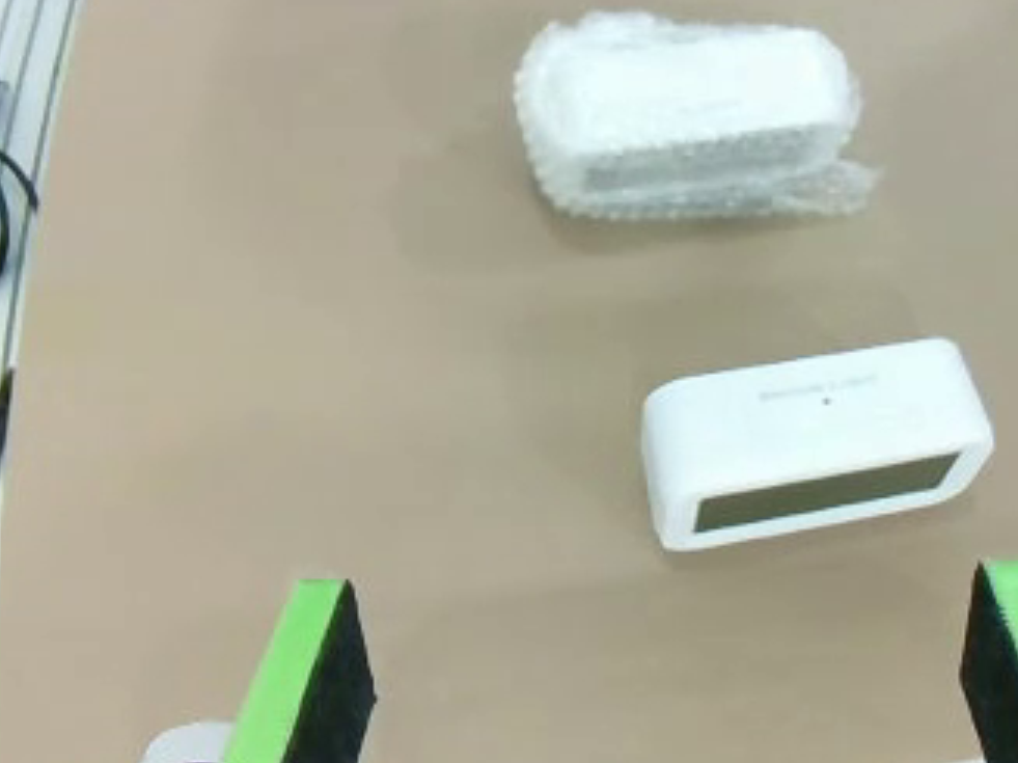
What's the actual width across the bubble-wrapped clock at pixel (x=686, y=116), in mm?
98 millimetres

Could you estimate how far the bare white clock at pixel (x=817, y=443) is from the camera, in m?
0.42 metres

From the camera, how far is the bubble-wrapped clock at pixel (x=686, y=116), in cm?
50 centimetres

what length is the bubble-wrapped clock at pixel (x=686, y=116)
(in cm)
15 centimetres

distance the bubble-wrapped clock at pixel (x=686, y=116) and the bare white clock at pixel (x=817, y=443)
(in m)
0.16 metres

